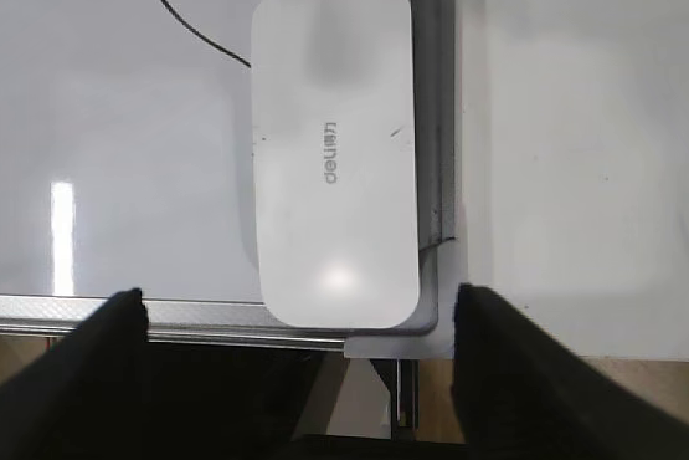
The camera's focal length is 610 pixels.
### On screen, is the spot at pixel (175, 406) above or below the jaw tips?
The spot at pixel (175, 406) appears below the jaw tips in the image.

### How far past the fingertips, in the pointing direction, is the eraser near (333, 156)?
The eraser near (333, 156) lies ahead of the gripper tips, along the gripper axis, by 4.4 inches.

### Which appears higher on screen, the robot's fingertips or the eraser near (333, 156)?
The eraser near (333, 156) is higher in the shot.

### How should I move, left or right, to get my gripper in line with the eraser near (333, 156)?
With respect to the fingers, the eraser near (333, 156) is located on the right.

